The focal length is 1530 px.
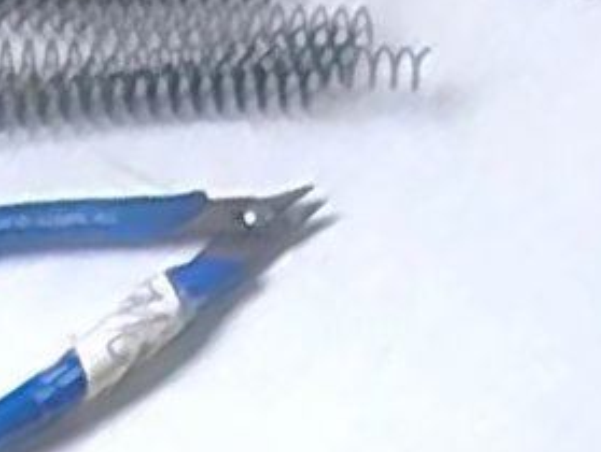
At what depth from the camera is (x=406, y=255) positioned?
43.0 cm

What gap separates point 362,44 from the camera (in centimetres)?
46.4

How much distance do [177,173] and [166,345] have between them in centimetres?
5.8

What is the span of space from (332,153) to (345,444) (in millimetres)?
92

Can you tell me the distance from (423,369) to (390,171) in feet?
0.21

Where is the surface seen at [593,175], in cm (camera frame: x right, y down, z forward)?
(8.4, -1.5, 45.2)

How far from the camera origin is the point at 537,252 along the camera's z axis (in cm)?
43.6

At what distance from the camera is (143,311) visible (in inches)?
15.53

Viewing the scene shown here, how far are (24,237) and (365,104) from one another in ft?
0.36

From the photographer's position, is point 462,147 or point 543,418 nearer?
point 543,418

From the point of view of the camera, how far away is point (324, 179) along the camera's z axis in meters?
0.44

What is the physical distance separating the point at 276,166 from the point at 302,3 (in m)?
0.06

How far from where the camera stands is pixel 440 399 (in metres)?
0.41

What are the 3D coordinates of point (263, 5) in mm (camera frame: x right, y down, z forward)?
(-11, -67, 468)

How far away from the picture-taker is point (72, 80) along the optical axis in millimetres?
444

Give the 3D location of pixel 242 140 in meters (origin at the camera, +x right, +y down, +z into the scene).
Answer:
(-0.017, -0.025, 0.447)

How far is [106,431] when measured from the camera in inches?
15.25

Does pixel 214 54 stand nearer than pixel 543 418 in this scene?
No

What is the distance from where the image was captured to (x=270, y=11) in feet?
1.53

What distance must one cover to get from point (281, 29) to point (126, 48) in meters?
0.05
